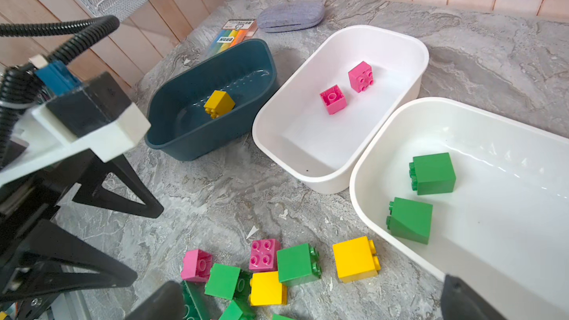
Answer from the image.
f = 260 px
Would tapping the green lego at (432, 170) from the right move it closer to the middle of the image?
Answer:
yes
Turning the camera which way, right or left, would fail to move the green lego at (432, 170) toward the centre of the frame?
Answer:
left
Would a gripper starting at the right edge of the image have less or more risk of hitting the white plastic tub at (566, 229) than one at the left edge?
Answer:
more
